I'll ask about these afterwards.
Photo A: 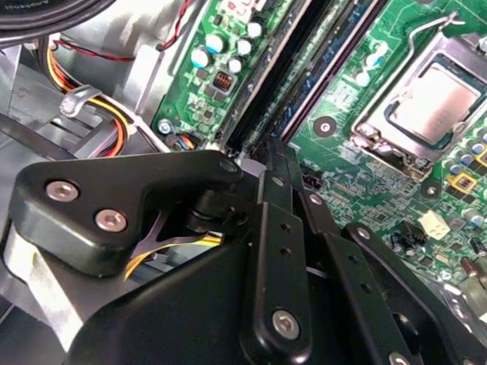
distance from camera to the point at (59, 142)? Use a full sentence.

In camera coordinates, the point at (59, 142) has a depth of 20.1 centimeters.

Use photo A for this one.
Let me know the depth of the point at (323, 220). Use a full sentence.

The point at (323, 220) appears at a camera distance of 11.9 centimeters.

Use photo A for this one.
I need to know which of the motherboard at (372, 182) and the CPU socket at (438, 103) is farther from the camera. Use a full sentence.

Comparing the CPU socket at (438, 103) and the motherboard at (372, 182), the more distant object is the motherboard.

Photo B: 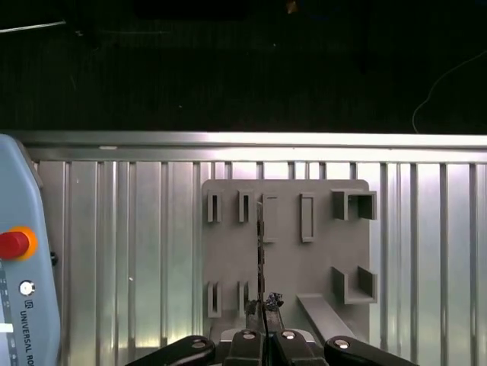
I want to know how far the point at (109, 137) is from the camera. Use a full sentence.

The distance between the lens and the point at (109, 137) is 37.2 centimeters.

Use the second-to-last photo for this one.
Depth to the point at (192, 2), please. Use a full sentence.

The estimated depth of the point at (192, 2) from the camera is 16.2 centimeters.

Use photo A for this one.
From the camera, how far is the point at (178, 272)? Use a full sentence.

The distance between the lens and the point at (178, 272) is 7.5 centimeters.

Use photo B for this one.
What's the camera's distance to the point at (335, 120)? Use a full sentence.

In camera coordinates, the point at (335, 120) has a depth of 120.0 centimeters.

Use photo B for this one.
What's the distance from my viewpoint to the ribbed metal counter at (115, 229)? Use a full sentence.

Looking through the camera, the ribbed metal counter at (115, 229) is about 37.1 centimeters away.

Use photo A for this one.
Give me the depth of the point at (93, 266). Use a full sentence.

The depth of the point at (93, 266) is 7.2 centimeters.

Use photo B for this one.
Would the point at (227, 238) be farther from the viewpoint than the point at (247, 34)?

no

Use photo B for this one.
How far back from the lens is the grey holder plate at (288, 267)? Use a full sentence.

The distance from the camera to the grey holder plate at (288, 267) is 37.1 centimeters.

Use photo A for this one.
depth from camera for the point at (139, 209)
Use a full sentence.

The distance from the camera to the point at (139, 209) is 8.1 centimeters.

